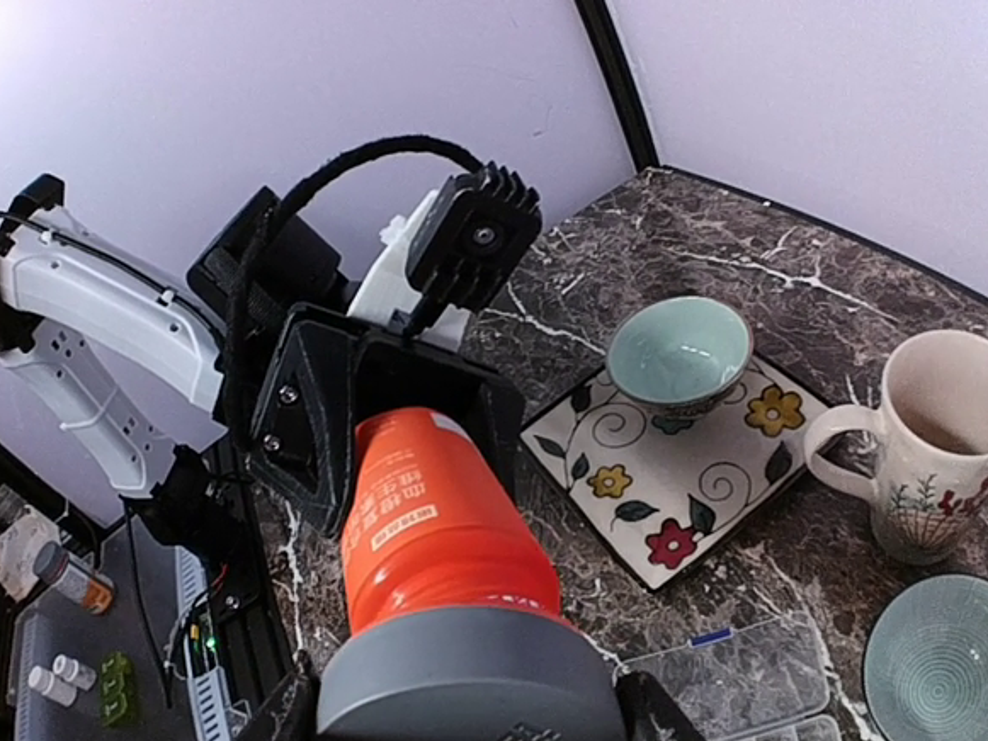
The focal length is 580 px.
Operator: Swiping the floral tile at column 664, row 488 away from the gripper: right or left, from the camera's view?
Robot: Right
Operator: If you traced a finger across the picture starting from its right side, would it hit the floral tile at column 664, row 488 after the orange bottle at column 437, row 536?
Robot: No
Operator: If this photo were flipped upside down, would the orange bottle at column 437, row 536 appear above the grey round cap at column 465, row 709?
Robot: No
